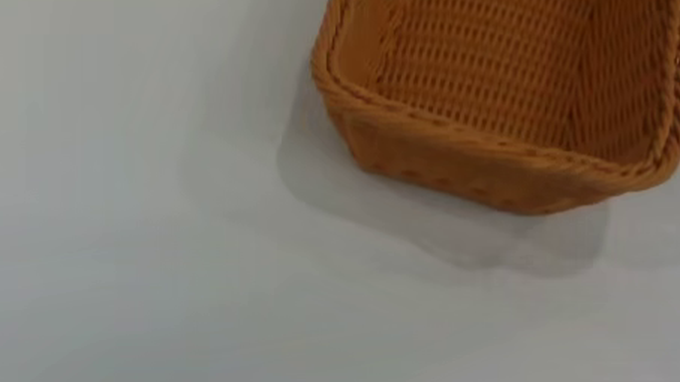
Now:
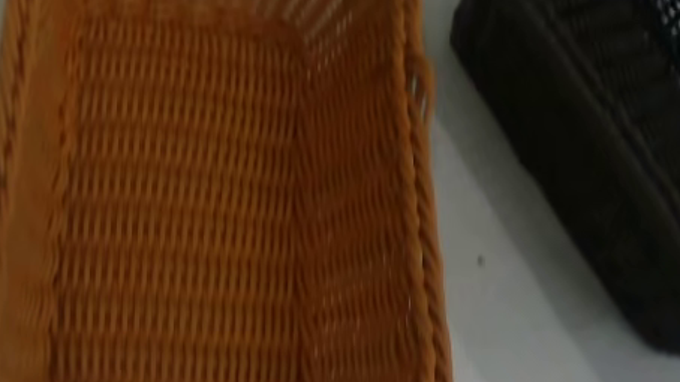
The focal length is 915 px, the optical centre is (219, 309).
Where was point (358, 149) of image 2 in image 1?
[641, 5]
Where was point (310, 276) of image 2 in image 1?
[583, 108]
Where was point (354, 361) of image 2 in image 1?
[606, 153]
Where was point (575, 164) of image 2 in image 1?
out of view
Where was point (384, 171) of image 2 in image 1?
[658, 11]
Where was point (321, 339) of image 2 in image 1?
[582, 148]
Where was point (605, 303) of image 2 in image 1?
out of view
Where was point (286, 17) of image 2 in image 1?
out of view
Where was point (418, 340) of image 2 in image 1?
[661, 110]
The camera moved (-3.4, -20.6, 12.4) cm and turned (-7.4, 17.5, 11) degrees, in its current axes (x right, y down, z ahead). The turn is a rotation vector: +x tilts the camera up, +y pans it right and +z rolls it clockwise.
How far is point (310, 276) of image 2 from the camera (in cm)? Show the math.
Match in image 1: (583, 108)
Lens distortion: small
With the camera's turn undone = (583, 108) rotated by (7.4, -17.5, -11) degrees = (241, -42)
Disparity in y = -42 - 276 = -318 px
Pixels from centre = -42 - 309 = -351 px
Depth = (focal length × move down - pixels from centre × move ahead) / disparity = (915 × (-20.6) - (-351) × 12.4) / (-318) = (-18849 - (-4352.4)) / (-318) = -14496.6 / (-318) = 45.6 cm
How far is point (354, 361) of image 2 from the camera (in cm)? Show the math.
Match in image 1: (606, 153)
Lens distortion: small
With the camera's turn undone = (606, 153) rotated by (7.4, -17.5, -11) degrees = (269, 1)
Disparity in y = 1 - 361 = -360 px
Pixels from centre = 1 - 309 = -308 px
Depth = (focal length × move down - pixels from centre × move ahead) / disparity = (915 × (-20.6) - (-308) × 12.4) / (-360) = (-18849 - (-3819.2)) / (-360) = -15029.8 / (-360) = 41.7 cm
